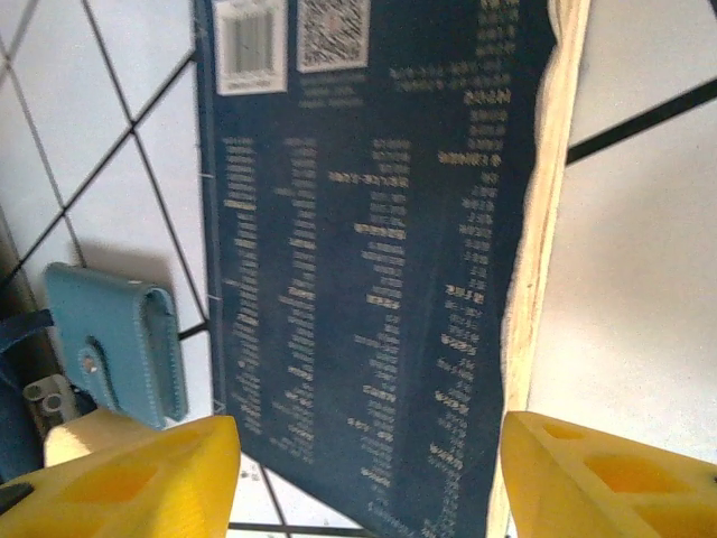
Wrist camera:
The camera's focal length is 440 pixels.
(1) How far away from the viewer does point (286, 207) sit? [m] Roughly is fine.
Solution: 0.15m
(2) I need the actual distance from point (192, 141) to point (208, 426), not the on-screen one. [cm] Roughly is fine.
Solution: 14cm
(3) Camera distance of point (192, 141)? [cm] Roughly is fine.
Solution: 18cm
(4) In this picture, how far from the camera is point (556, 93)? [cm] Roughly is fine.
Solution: 9cm
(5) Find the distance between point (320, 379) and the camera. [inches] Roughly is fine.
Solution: 6in
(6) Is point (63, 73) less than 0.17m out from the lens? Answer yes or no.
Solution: no
